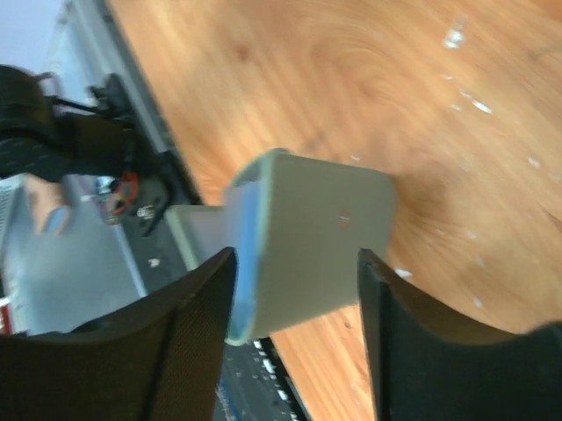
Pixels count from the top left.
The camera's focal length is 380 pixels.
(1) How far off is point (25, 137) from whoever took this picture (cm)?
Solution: 32.3 centimetres
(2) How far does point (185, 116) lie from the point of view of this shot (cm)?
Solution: 36.8 centimetres
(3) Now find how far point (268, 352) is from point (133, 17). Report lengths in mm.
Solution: 395 millimetres
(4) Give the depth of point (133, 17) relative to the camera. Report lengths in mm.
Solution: 442 millimetres
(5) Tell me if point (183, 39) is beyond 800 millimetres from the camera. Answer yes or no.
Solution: No
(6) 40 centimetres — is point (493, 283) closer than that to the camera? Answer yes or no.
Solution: Yes
